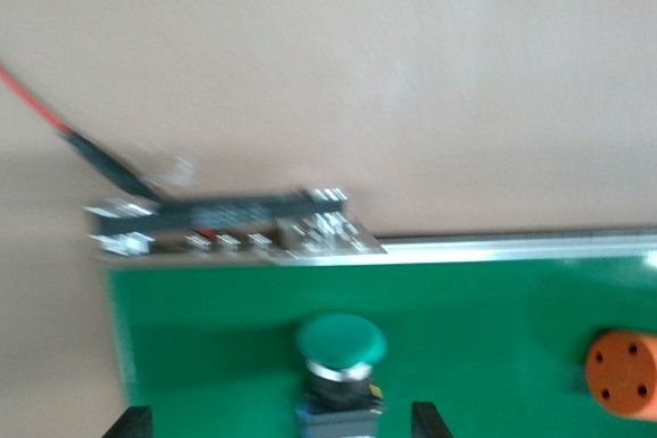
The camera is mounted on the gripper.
left/right distance from the fingertips to the orange cylinder
I need it in metres.
Answer: 0.175 metres to the right
Tool tip moves 0.1 metres along its heading. Still short of the orange cylinder afterwards? Write 1 for yes and 0 for no.
Answer: 0
What is the distance that the fingertips are from the green-capped button in metres?
Answer: 0.058 metres
